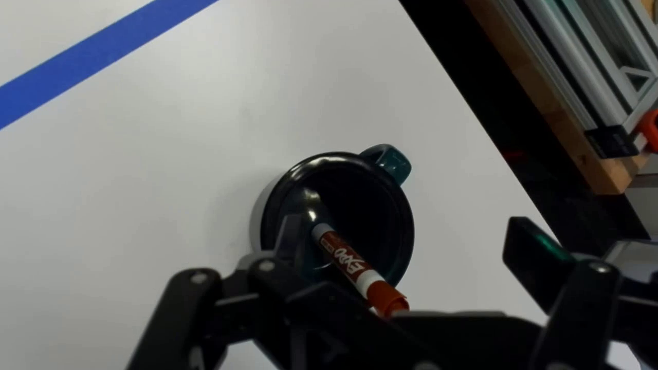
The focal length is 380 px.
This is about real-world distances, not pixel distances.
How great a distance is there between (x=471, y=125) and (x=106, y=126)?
1.073 feet

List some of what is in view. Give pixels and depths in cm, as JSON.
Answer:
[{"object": "Expo marker", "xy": [358, 269], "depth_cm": 23.7}]

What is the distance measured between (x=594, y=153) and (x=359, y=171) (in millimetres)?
312

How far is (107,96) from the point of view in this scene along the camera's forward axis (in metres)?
0.279

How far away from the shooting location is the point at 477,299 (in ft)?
1.227

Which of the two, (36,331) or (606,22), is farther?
(606,22)

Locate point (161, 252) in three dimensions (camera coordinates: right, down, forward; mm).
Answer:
(-129, 50, 286)

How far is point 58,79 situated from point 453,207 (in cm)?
34.4

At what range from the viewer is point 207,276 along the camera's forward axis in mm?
108

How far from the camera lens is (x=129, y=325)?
27.7 cm

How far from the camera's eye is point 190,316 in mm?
92

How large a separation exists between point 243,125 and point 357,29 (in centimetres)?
13.9

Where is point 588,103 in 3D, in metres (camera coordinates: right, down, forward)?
(0.259, -0.084, 0.381)

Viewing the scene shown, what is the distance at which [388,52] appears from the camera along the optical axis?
355mm

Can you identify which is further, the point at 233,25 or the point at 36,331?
the point at 233,25

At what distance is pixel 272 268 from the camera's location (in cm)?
11.4

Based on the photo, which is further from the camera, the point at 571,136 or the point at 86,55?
the point at 571,136

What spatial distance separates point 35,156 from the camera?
263 mm
